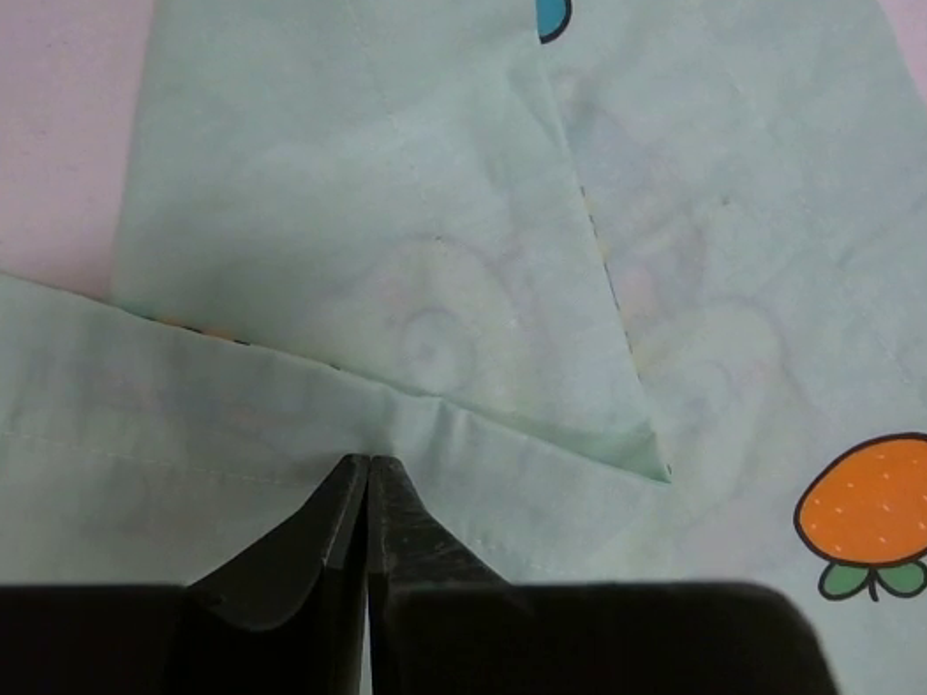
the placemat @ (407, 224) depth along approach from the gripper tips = 0.022 meters
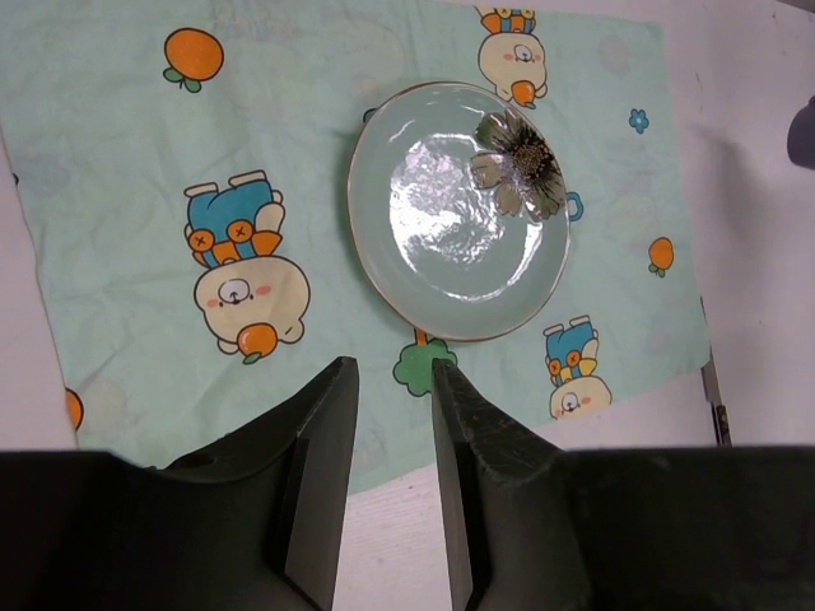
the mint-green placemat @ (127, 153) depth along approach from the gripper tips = 0.182 meters
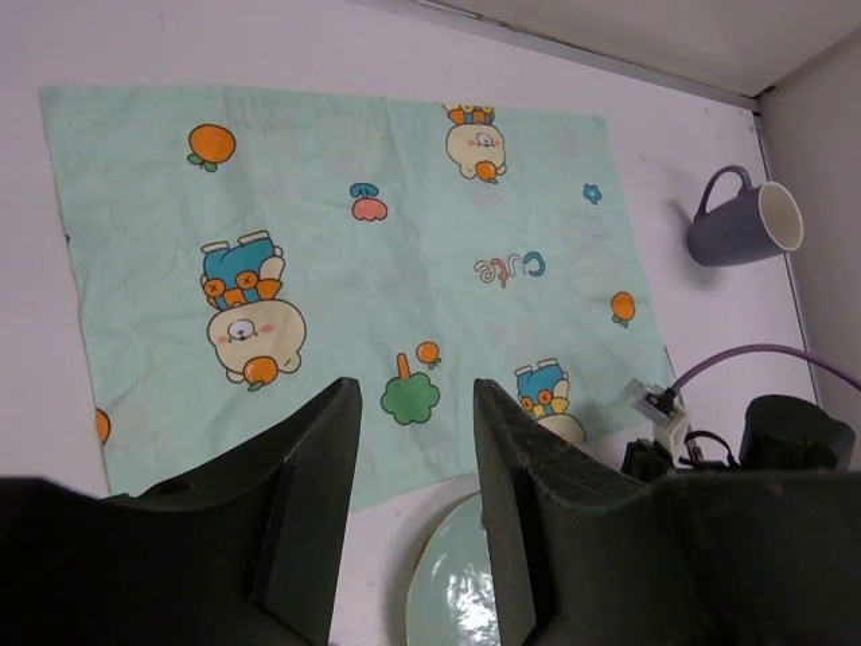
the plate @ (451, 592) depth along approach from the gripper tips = 0.024 meters
